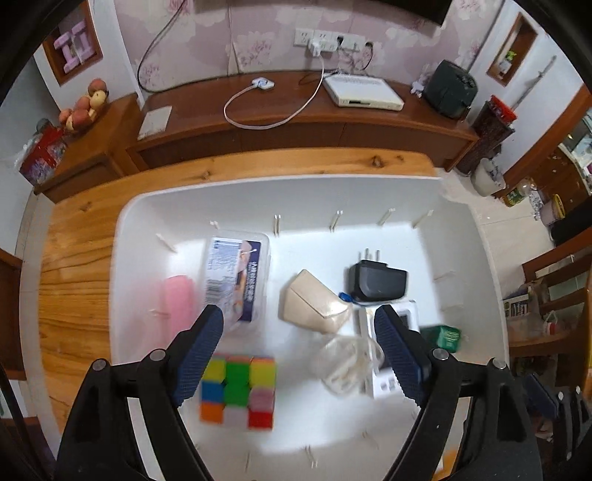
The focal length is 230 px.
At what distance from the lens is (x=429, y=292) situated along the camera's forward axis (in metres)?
0.227

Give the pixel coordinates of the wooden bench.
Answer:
(74, 278)

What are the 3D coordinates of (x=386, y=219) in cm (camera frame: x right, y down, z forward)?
(9.9, -3.1, 23.7)

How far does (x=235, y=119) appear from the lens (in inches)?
26.77

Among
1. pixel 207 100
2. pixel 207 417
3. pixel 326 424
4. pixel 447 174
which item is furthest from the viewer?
pixel 447 174

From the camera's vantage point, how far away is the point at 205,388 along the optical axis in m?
0.128

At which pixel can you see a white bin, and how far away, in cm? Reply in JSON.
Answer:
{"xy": [481, 259], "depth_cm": 16.3}

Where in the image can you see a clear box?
(236, 273)

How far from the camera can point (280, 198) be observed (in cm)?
17.9

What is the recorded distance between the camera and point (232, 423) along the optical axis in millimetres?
121

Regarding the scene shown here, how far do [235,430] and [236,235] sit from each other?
187mm

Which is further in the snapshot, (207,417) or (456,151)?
(456,151)

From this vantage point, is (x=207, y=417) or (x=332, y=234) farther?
(x=332, y=234)

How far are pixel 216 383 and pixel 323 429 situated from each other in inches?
4.73

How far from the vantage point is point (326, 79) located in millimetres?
763

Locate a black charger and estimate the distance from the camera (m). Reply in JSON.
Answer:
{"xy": [377, 283], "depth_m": 0.201}

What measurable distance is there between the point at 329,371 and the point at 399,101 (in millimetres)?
1026

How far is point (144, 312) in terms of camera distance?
14.7cm

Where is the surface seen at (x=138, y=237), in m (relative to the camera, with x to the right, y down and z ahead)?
(-0.127, -0.008, 0.151)

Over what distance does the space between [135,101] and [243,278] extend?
38.92 inches

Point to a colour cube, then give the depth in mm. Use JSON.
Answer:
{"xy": [238, 390], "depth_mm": 131}

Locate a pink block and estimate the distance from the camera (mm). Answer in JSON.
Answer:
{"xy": [177, 300], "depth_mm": 179}

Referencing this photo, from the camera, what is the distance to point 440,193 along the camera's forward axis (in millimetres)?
198
